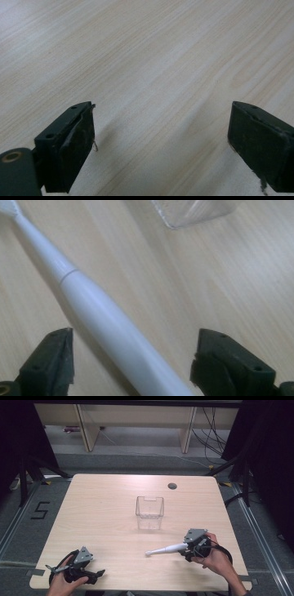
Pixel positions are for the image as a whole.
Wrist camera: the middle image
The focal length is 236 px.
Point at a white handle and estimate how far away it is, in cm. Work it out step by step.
Position in the image: (122, 333)
Edges: (133, 384), (163, 359)
Size in the image = sqrt((163 - 133)^2 + (384 - 359)^2) = 39 px
Physical size ≈ 2.4 cm
Depth = focal length * physical size / size in the image = 236 * 2.4 / 39 = 14.5 cm
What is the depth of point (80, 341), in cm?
15.7
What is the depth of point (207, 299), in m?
0.189
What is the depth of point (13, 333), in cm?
14.9
